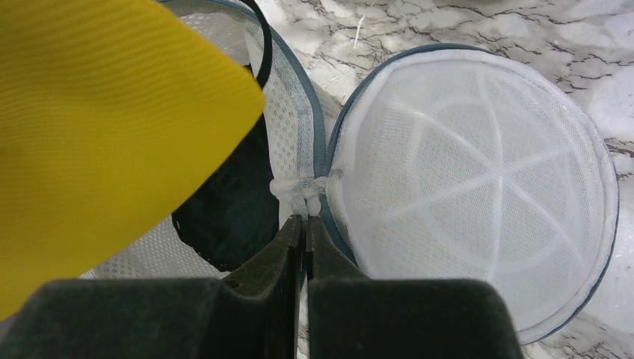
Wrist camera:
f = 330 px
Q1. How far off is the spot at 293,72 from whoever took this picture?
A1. 15.9 cm.

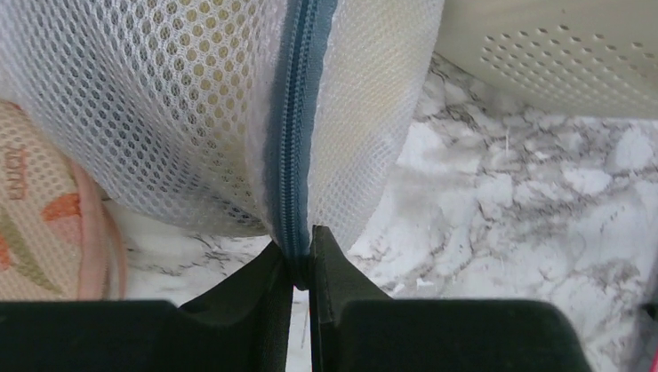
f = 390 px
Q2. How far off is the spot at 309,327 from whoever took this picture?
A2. 4.2 cm.

